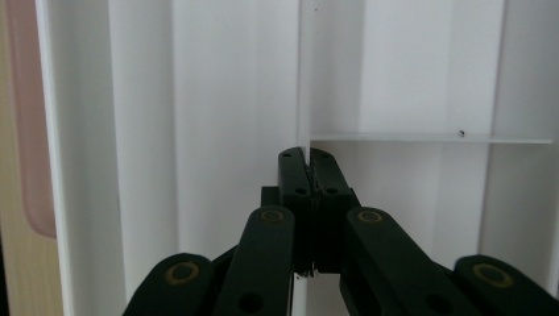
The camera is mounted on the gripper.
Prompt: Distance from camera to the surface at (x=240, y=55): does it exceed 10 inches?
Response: no

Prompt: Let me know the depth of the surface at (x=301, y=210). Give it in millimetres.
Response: 81 millimetres

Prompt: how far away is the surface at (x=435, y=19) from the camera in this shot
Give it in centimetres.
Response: 16.1 centimetres

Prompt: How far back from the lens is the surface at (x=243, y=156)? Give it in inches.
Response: 6.7 inches

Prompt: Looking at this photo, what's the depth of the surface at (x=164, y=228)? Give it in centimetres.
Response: 17.6 centimetres

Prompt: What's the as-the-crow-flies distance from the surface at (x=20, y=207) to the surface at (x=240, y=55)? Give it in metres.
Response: 0.232 metres

